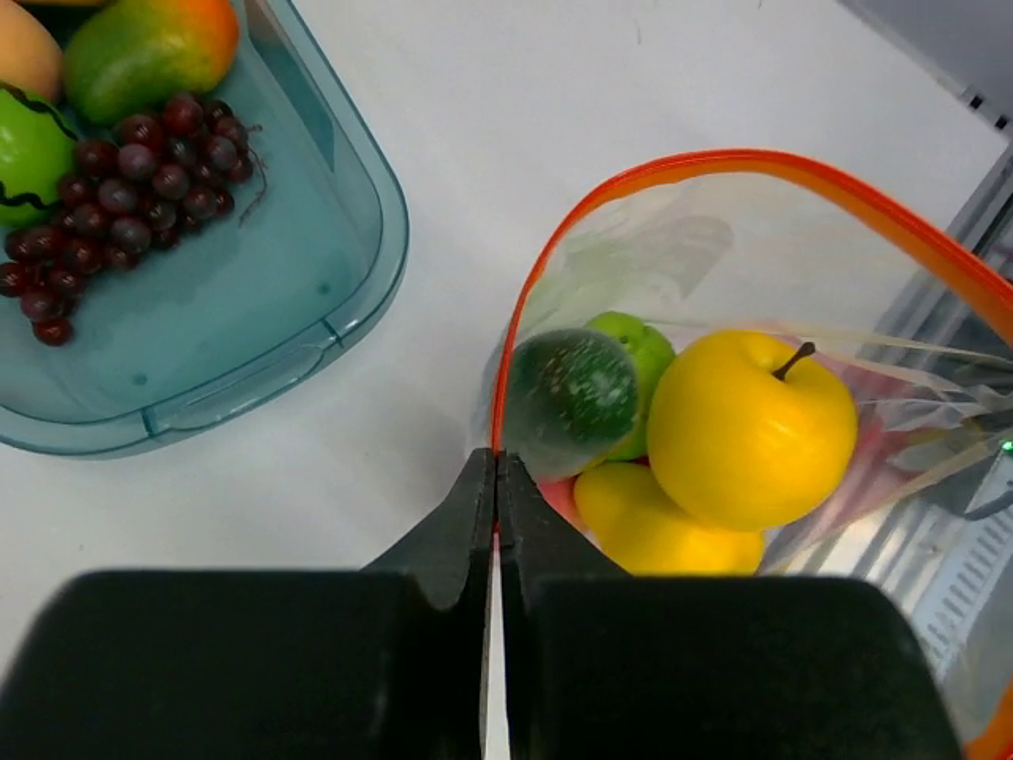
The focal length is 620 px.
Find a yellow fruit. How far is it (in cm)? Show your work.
Position in the image: (751, 442)
Endpoints: (650, 410), (850, 453)
Size in pixels = √((850 − 650)² + (453 − 410)²) = 205 px
Actual size ≈ 7.2 cm
Distance from the camera = focal length × actual size ÷ size in pixels = 620 × 7.2 ÷ 205 = 21.8 cm
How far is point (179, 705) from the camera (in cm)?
2.9
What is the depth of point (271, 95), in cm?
43.3
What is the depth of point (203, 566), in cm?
36.6
